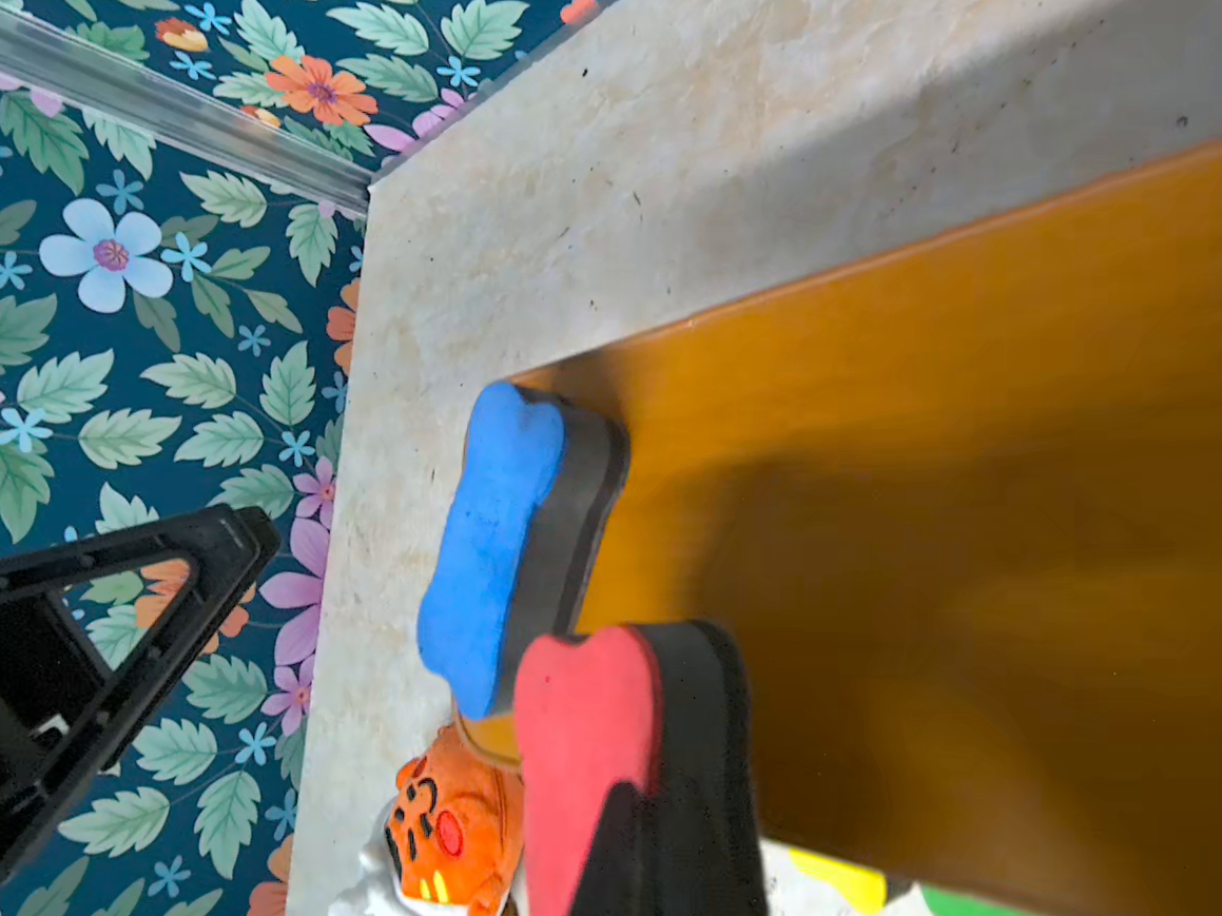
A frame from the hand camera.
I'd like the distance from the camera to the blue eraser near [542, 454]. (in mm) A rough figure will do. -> 158
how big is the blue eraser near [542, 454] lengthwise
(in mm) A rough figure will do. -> 75
